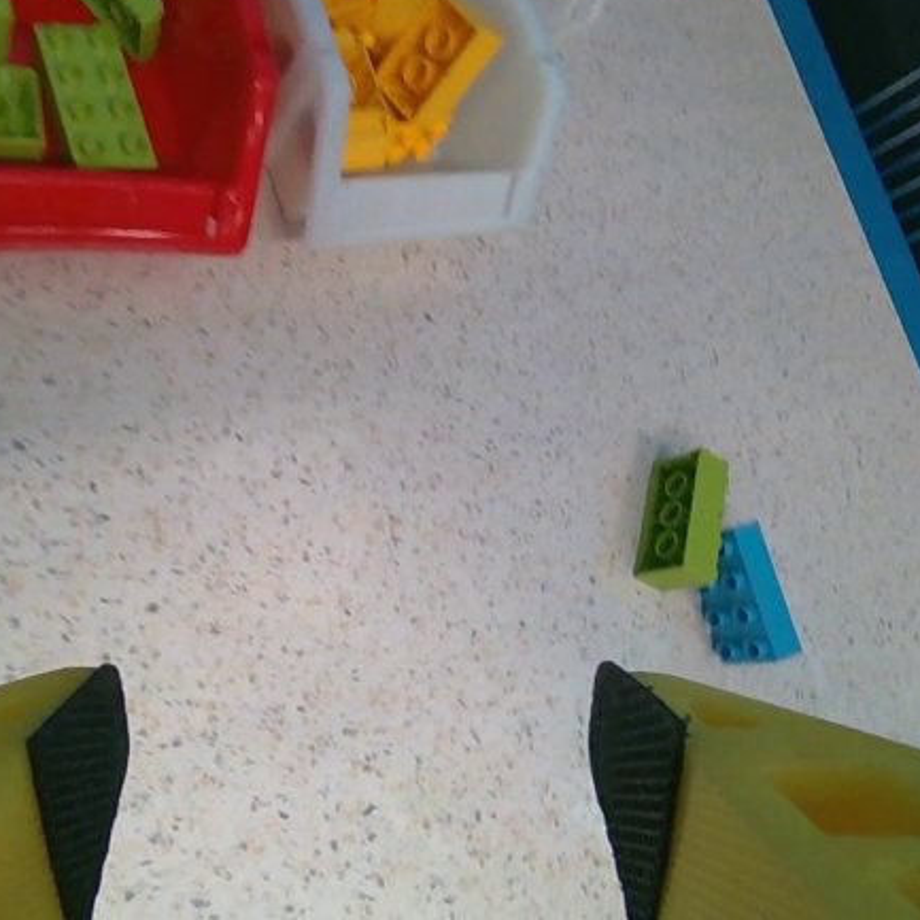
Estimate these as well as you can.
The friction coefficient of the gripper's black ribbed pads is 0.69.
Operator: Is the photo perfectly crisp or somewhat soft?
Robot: Somewhat soft
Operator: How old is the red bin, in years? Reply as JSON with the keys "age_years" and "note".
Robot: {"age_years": null, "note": "can't tell from the photo"}
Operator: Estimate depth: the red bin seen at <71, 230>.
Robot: Around 28.7 cm.
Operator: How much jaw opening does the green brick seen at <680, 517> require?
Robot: Approximately 3.7 cm.
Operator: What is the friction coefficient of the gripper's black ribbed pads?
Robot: The friction coefficient of the black ribbed pads is 0.69.
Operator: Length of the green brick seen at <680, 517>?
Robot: Estimated 6.8 cm.
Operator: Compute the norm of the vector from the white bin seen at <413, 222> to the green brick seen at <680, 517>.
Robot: Just about 18.5 cm.
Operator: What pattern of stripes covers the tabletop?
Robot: It's speckled, not striped.
